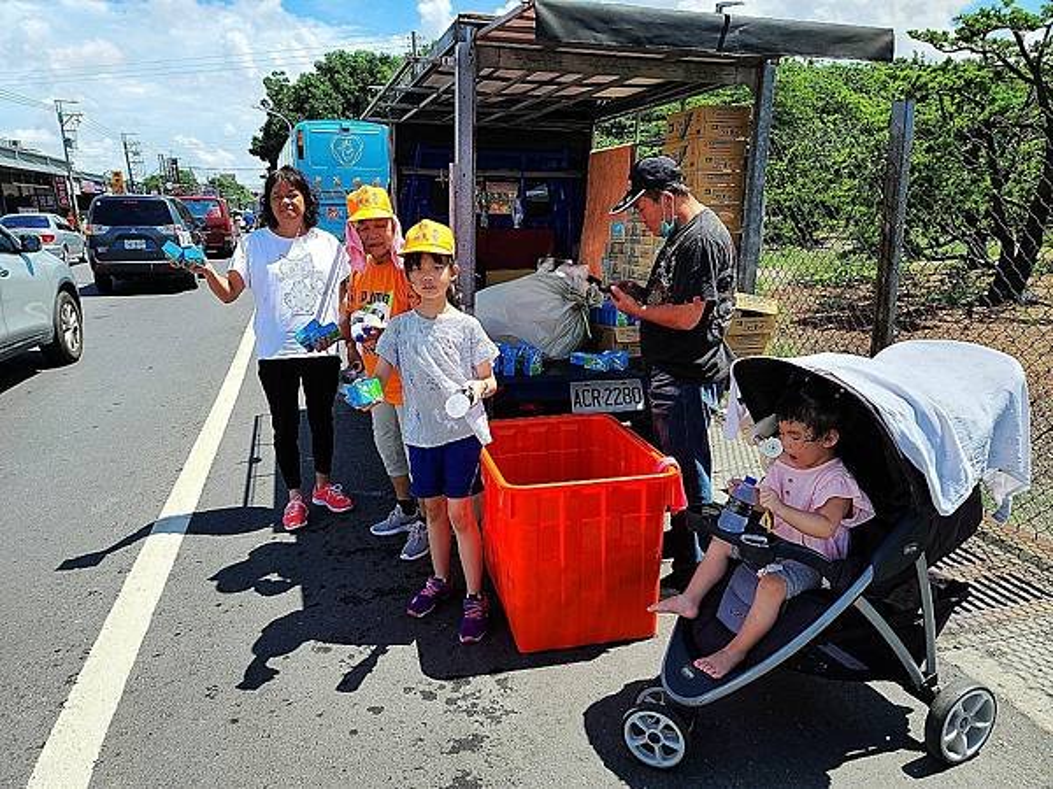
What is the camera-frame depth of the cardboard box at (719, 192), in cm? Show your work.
Opposite edges: (690, 189), (743, 190)
True size parallel to the image plane: about 32.3 cm
Size in the image = sqrt((743 - 690)^2 + (190 - 189)^2) = 53 px
Focal length: about 780 px
Depth = focal length * true size / size in the image = 780 * 32.3 / 53 = 475.4 cm
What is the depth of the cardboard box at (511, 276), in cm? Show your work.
Opposite edges: (485, 280), (533, 269)
True size parallel to the image plane: about 40.0 cm
Size in the image = sqrt((533 - 485)^2 + (280 - 269)^2) = 49 px
Depth = focal length * true size / size in the image = 780 * 40.0 / 49 = 636.7 cm
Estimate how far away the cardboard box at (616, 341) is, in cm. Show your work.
Opposite edges: (592, 341), (639, 341)
True size parallel to the image plane: about 26.9 cm
Size in the image = 639 - 592 = 47 px
Depth = focal length * true size / size in the image = 780 * 26.9 / 47 = 446.4 cm
